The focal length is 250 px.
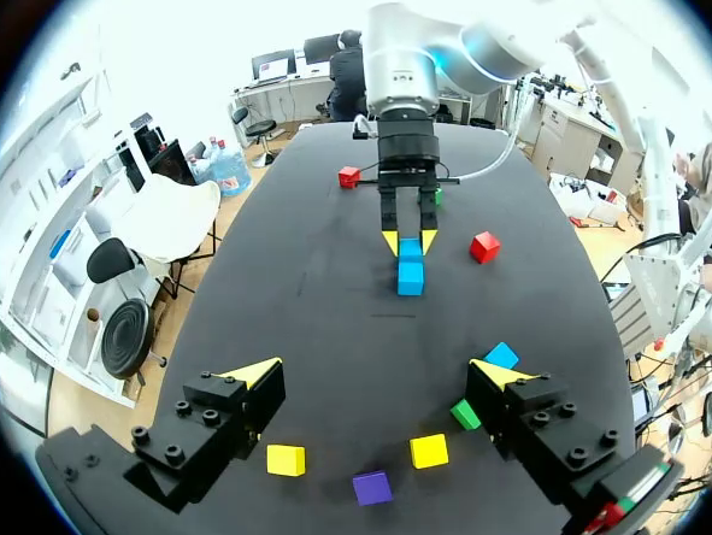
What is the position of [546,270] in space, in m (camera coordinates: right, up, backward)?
(0.299, -0.004, -0.318)

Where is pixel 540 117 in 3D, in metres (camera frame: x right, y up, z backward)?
(1.549, 1.312, -1.459)

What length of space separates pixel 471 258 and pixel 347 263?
0.183 m

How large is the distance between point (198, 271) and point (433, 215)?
1.542m

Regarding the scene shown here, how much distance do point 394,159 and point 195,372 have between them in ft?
1.189

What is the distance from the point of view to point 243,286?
14.03 inches

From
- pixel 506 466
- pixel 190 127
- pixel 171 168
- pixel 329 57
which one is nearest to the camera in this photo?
pixel 506 466

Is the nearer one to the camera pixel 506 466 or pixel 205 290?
pixel 506 466

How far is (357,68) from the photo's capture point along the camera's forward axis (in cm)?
145.0

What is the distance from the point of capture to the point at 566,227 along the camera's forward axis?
372 mm

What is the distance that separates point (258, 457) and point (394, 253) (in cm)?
32.5

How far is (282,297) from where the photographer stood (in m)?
0.338

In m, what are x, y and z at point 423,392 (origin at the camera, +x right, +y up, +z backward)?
(0.071, -0.134, -0.242)

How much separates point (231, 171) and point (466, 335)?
203.2cm

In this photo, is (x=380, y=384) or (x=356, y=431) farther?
(x=380, y=384)

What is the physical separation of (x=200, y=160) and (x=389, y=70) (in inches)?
77.73

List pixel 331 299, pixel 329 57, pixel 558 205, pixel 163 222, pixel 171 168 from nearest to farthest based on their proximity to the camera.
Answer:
pixel 331 299, pixel 558 205, pixel 163 222, pixel 171 168, pixel 329 57

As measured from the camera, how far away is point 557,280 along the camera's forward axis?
12.00 inches

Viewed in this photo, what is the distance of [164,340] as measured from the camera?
44.31 inches

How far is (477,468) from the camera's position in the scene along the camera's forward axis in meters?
0.177

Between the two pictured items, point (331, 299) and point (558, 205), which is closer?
point (331, 299)

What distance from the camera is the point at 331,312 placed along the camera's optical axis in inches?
12.47

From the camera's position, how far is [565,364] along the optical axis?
22.5 cm
